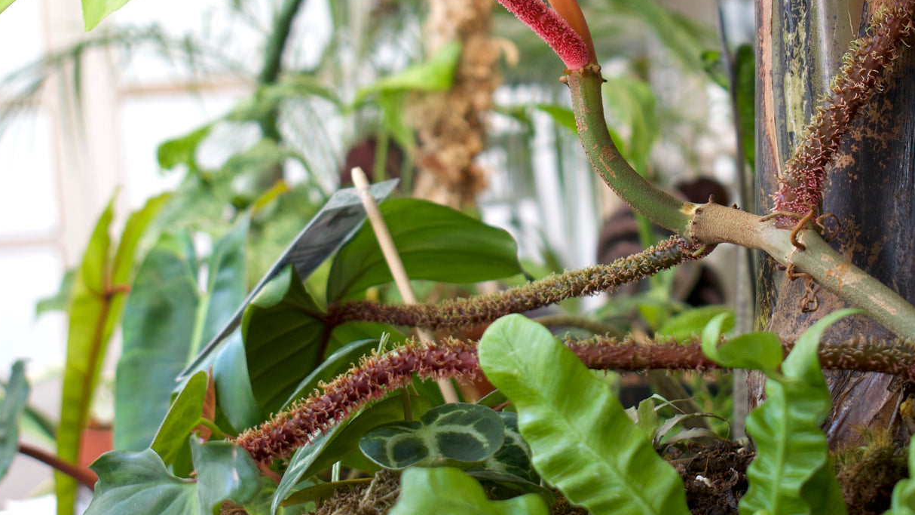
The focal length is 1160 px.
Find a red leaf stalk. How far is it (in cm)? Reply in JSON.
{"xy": [592, 354], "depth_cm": 60.9}
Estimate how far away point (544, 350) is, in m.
0.55
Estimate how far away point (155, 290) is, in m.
1.06
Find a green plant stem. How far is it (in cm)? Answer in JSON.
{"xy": [614, 160], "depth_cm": 66.2}
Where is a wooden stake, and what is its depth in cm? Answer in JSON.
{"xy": [394, 265], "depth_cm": 78.1}
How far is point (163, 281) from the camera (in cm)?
106.9
